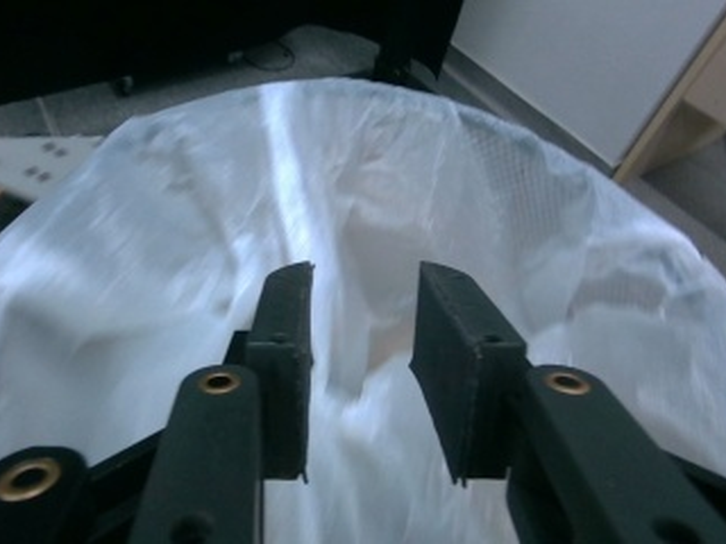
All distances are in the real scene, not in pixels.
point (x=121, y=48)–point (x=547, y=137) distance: 139 cm
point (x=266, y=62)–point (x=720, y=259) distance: 157 cm
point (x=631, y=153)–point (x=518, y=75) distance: 45 cm
